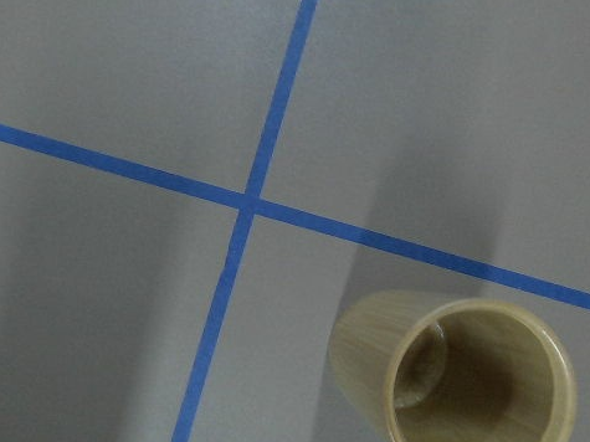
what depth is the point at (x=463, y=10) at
383 millimetres
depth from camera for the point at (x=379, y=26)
375 millimetres
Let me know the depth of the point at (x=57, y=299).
340 millimetres
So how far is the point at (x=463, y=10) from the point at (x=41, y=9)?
266 millimetres
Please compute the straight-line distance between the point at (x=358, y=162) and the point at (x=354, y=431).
169 millimetres
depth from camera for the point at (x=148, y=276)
347 millimetres
